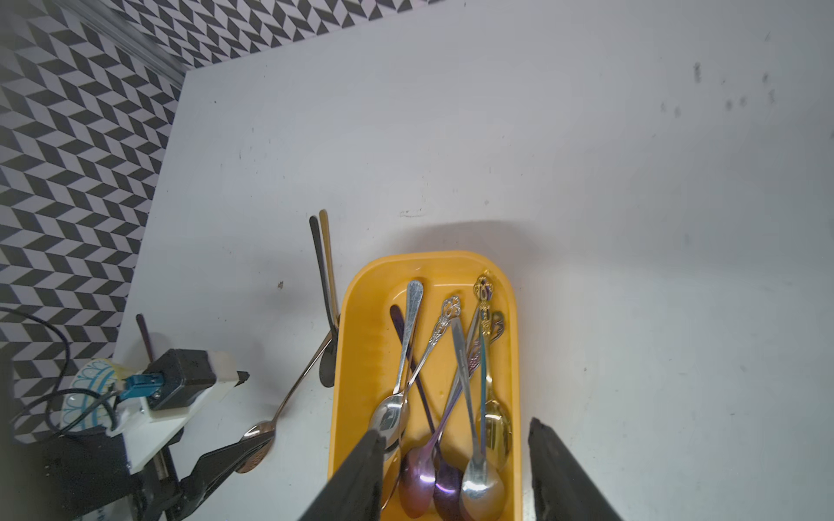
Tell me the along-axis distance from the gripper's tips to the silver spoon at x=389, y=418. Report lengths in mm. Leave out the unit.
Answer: 136
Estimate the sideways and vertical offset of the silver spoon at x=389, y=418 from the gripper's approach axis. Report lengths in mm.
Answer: left 49, down 163
